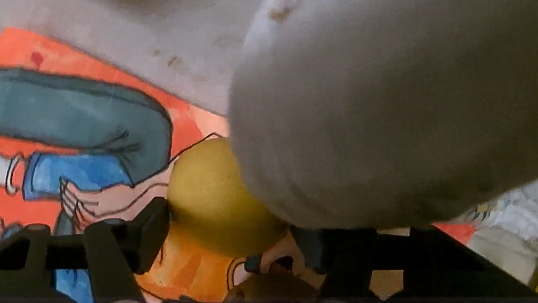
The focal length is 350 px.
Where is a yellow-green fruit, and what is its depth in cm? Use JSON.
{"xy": [217, 194], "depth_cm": 14.3}
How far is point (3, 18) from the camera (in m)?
0.172
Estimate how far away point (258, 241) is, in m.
0.150
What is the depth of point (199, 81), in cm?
18.2
